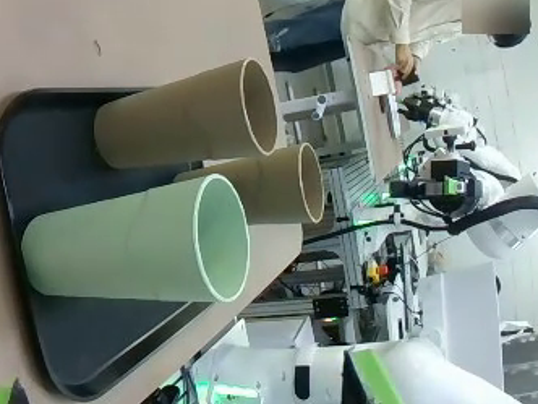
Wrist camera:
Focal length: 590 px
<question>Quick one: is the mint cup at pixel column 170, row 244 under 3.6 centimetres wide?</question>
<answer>nope</answer>
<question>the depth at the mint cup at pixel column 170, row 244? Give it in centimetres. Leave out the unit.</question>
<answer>36.3</answer>
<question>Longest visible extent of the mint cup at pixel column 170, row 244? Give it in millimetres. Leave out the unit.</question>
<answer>170</answer>
